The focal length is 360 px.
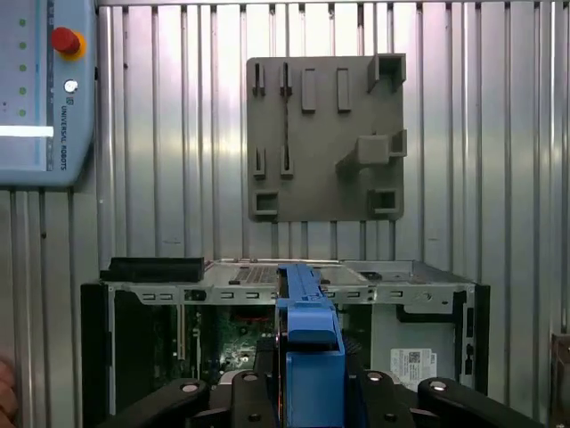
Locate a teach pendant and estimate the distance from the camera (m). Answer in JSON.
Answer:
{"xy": [40, 89], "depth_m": 0.444}

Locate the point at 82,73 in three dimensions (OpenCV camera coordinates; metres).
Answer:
(-0.252, -0.181, 0.439)

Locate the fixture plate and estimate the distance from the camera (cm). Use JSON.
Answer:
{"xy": [325, 134], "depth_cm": 47.1}

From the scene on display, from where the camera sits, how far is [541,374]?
48.5cm

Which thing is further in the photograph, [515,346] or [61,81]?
[515,346]

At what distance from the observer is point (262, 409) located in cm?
9.2

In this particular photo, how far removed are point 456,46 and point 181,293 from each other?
47.4 cm

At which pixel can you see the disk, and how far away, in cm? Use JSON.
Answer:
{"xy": [309, 352], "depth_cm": 12.6}

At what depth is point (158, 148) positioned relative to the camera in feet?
1.595

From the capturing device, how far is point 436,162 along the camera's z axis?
481 mm

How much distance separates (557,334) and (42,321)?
715 mm

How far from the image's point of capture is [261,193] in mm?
437

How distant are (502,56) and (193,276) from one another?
0.496 meters

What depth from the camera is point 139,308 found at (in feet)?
1.102

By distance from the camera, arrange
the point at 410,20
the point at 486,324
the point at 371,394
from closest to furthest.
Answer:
the point at 371,394, the point at 486,324, the point at 410,20

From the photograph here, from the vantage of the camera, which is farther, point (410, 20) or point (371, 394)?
point (410, 20)

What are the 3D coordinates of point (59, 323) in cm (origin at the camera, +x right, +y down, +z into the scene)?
(-31.1, 14.6, 48.7)

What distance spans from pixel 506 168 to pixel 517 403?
0.326m

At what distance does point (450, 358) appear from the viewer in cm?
32.4

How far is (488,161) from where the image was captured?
0.481 m
